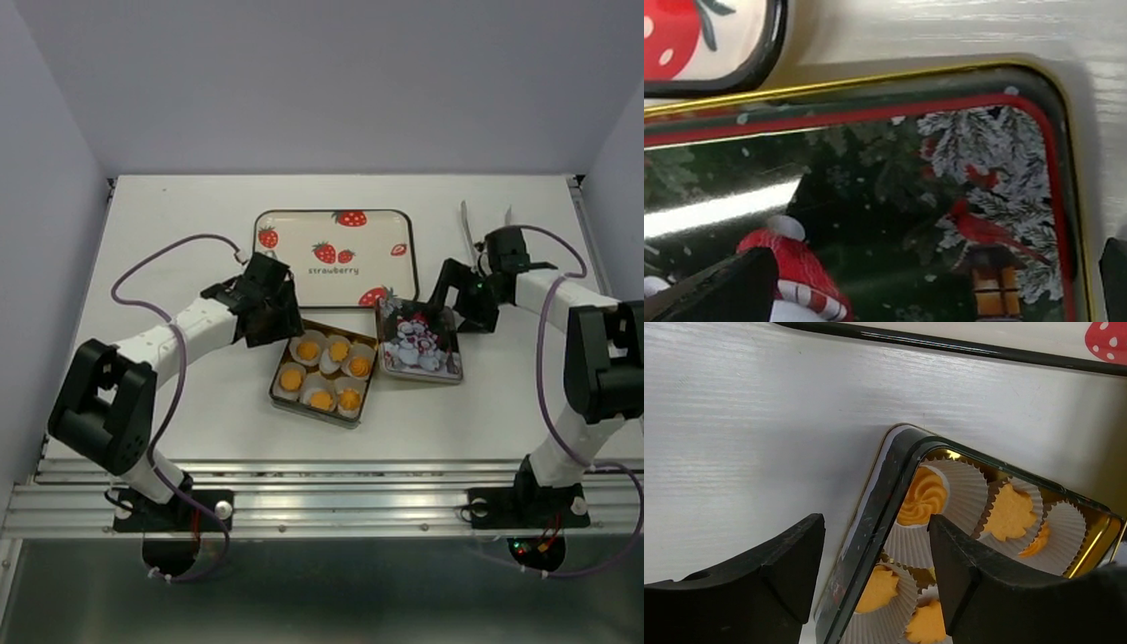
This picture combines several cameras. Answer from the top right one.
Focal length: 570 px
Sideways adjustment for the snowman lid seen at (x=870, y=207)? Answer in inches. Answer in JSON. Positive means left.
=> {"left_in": 0.6}
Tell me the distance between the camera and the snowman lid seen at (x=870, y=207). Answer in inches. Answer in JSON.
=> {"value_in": 5.6}
